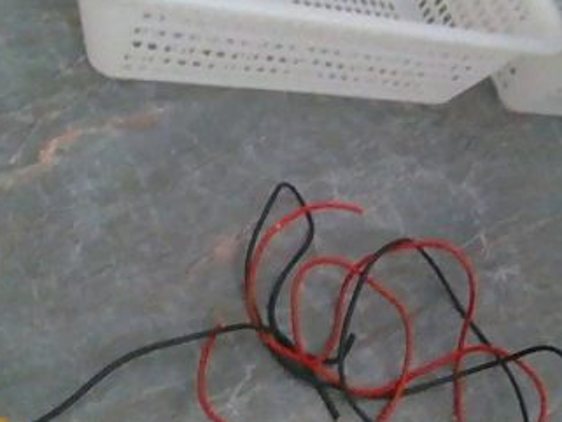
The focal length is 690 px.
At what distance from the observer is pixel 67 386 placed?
0.327 meters

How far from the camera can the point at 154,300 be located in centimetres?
36.7

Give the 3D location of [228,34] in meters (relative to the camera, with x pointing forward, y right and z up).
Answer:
(0.389, -0.030, 0.100)

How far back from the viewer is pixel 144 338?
35.3 centimetres

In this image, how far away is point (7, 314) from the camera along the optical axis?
0.334 meters

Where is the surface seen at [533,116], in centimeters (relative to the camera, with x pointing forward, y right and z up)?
(59.7, 22.2, 8.3)

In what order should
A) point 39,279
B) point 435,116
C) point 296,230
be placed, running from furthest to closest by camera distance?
point 435,116
point 296,230
point 39,279

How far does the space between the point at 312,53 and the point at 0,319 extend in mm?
233

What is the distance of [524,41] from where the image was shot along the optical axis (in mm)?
443

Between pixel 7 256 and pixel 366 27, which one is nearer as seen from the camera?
pixel 7 256

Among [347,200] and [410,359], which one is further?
[347,200]

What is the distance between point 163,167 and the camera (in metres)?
0.417

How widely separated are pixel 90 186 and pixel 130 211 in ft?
0.086

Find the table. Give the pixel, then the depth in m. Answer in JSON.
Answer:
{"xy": [16, 123], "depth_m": 0.395}

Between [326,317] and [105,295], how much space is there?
0.125 meters

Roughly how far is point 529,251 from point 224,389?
262mm

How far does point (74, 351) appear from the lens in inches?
13.26

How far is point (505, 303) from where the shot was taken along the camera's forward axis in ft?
1.508
